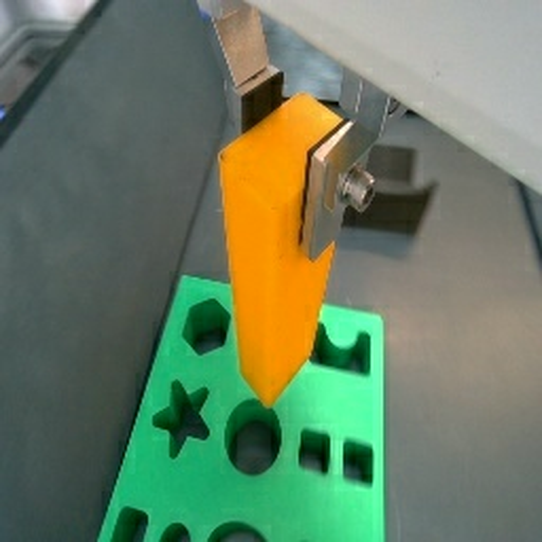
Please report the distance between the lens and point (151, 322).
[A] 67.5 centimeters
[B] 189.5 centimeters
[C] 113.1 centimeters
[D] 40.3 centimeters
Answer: [D]
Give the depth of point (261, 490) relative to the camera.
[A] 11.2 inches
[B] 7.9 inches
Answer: [A]
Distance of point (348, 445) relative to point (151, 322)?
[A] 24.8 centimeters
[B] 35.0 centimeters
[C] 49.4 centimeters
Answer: [A]
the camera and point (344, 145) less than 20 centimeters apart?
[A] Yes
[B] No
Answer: [A]
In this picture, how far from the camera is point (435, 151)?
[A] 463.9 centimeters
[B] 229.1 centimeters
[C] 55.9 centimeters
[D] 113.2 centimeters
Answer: [C]
